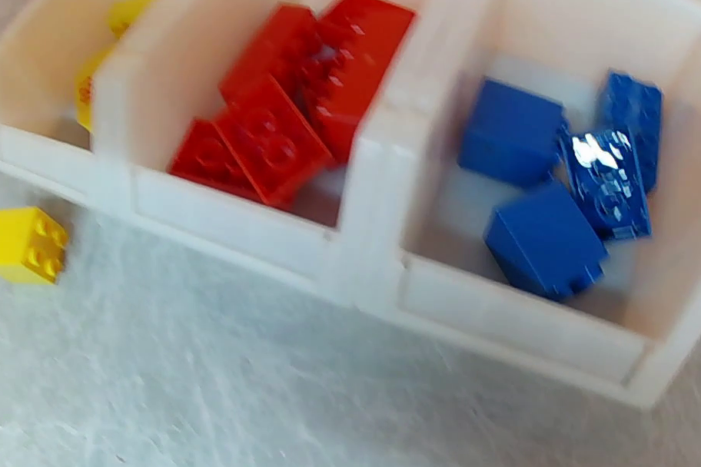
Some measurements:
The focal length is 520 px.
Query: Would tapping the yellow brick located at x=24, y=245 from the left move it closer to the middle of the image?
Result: yes
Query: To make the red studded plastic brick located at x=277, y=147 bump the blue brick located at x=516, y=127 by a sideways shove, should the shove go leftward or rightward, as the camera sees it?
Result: rightward
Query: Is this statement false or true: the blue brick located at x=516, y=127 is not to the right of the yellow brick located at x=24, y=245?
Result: false
